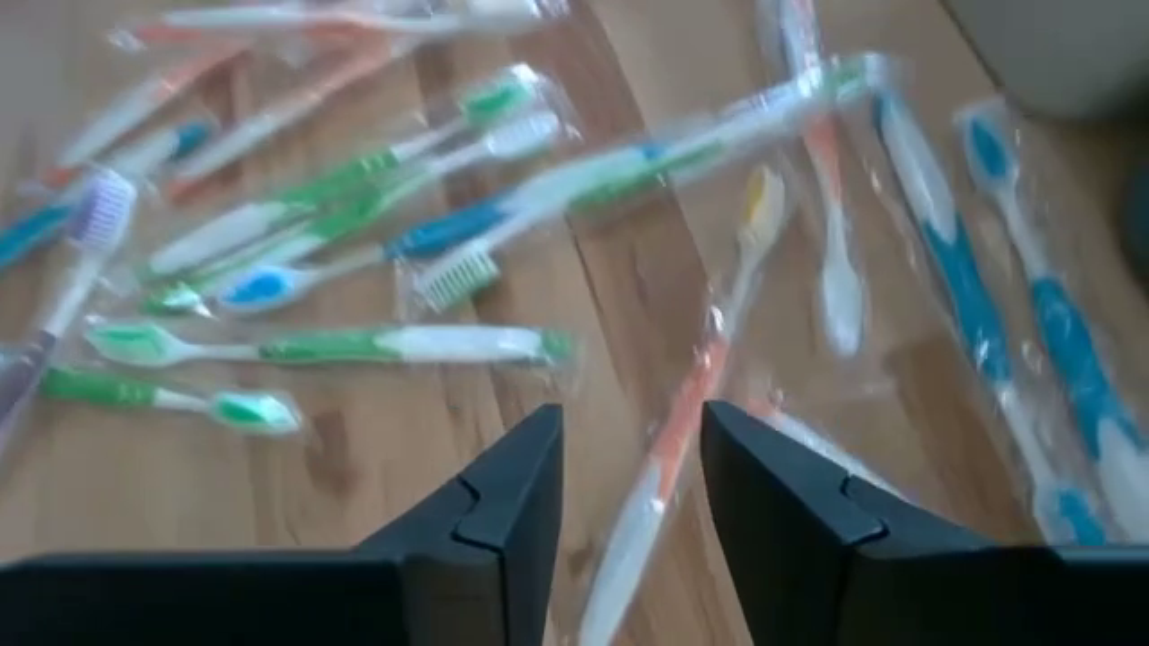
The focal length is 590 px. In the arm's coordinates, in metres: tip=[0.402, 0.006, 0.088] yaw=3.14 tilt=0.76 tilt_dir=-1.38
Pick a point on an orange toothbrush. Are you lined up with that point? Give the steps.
Orange toothbrush: at (668, 456)
Spot straight below the gripper: (667, 482)
Error right in the image ≈ 0.001 m
Error up in the image ≈ 0.008 m
Image right, in the arm's axes = (cos(yaw), sin(yaw)) = (cos(3.14), sin(3.14)) = (-1.000, 0.002)
Image up, in the arm's axes = (-sin(yaw), cos(yaw)) = (-0.002, -1.000)
Move = error right × image right + error up × image up = 0.001 × (-1.000, 0.002) + 0.008 × (-0.002, -1.000) = (-0.001, -0.008) m
Target = tip + move = (0.402, 0.006) + (-0.001, -0.008) = (0.401, -0.002) m
Length of the move = √((-0.001)² + (-0.008)²) = 0.008 m
Lined up (within 0.02 m)? 0.008 < 0.02, so yes
